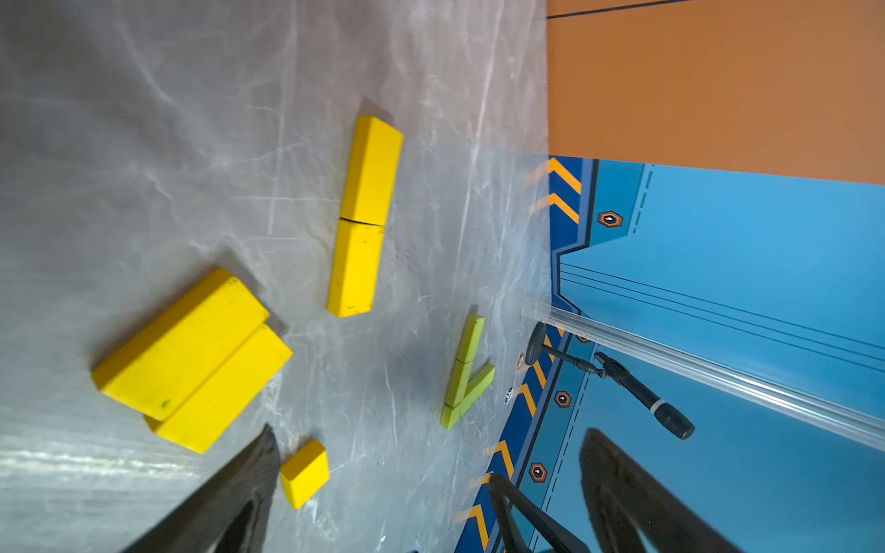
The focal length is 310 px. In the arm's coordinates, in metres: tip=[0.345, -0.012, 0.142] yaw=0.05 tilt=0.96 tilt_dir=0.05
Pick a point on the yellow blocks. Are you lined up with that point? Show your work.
Yellow blocks: at (190, 360)
Where the gripper would land, going straight down: (245, 319)
Offset right in the image ≈ -0.025 m
Offset up in the image ≈ -0.006 m
Image right, in the arm's axes = (cos(yaw), sin(yaw)) = (cos(0.05), sin(0.05)) = (0.999, 0.050)
Image up, in the arm's axes = (-sin(yaw), cos(yaw)) = (-0.050, 0.999)
Move = offset right × image right + offset up × image up = -0.025 × (0.999, 0.050) + (-0.006) × (-0.050, 0.999) = (-0.025, -0.007) m
Goal = tip + move = (0.345, -0.012) + (-0.025, -0.007) = (0.320, -0.019) m
Length of the move = √((-0.025)² + (-0.007)²) = 0.026 m
Lined up (within 0.02 m)? 0.026 ≥ 0.02, so no
